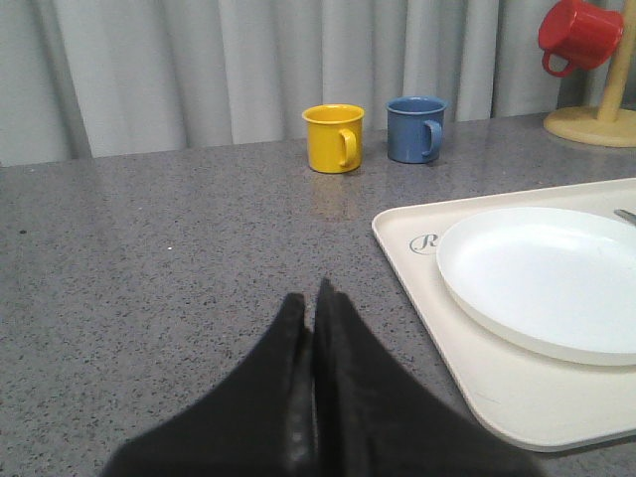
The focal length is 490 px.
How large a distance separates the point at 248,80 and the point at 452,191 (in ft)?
1.06

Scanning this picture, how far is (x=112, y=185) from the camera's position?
604 mm

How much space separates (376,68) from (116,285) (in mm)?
486

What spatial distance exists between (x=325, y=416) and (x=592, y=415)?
250 millimetres

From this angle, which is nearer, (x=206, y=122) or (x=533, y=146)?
(x=533, y=146)

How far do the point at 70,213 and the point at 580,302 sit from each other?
50.2cm

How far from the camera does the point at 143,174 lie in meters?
0.63

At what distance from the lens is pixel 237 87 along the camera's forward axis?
682 mm

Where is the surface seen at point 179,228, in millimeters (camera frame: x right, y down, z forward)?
(-142, 12, 495)

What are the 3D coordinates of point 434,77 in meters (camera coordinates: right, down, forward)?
(0.172, -0.207, 0.727)

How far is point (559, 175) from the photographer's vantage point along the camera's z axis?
1.861ft

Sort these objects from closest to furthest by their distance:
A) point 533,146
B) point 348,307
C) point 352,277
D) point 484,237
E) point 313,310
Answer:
point 348,307, point 313,310, point 352,277, point 484,237, point 533,146

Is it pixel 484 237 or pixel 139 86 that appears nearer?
pixel 484 237

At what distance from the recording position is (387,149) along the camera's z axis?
673 mm

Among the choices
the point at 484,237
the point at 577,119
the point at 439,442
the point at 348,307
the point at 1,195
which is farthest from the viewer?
the point at 577,119

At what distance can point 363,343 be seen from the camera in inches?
3.63

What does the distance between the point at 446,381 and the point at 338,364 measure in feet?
0.79

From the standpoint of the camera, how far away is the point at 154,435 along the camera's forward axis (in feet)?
0.20

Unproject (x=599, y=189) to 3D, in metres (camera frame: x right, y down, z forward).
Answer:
(0.294, -0.028, 0.515)

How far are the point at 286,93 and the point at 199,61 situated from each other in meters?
0.13

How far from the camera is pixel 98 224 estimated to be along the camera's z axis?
0.51 metres

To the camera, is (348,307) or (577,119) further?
(577,119)

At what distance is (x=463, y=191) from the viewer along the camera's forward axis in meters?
0.54
